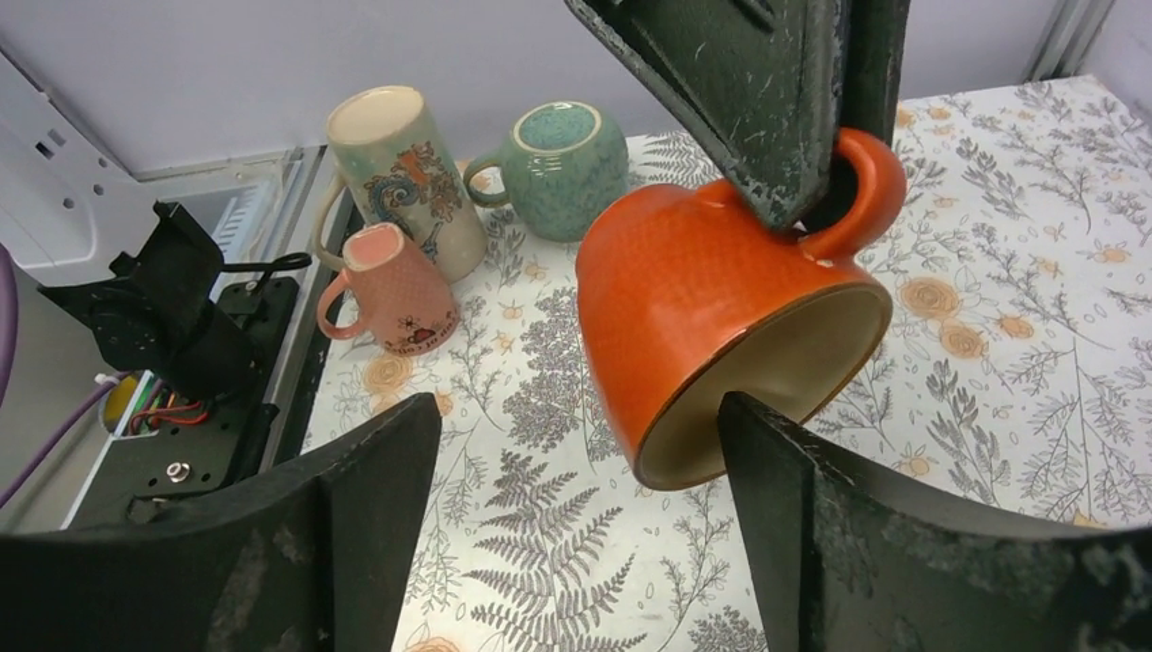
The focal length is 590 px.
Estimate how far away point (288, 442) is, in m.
0.426
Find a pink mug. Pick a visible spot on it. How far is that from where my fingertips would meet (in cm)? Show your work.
Where the fingertips would meet: pixel (578, 405), depth ≈ 14.9 cm
Pink mug: pixel (387, 285), depth ≈ 40.4 cm
Forward = object depth - fingertip depth = 40.4 - 14.9 = 25.5 cm
Right of the fingertips ≈ -13.3 cm
Down from the fingertips ≈ -5.0 cm
Total distance = √(forward² + right² + down²) = √(25.5² + (-13.3)² + (-5.0)²) = 29.2 cm
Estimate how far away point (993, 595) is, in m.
0.051
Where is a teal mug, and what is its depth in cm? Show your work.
Pixel: (565, 165)
Edges: (516, 211), (604, 117)
Size in the image = √((604 - 516)² + (211 - 117)²) = 129 px
True size ≈ 10.2 cm
Depth = focal length · true size / size in the image = 590 · 10.2 / 129 = 46.7 cm
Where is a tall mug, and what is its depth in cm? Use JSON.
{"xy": [393, 178], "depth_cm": 41.5}
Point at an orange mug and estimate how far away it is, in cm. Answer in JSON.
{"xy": [693, 299], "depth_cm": 10.8}
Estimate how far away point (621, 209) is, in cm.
13.0
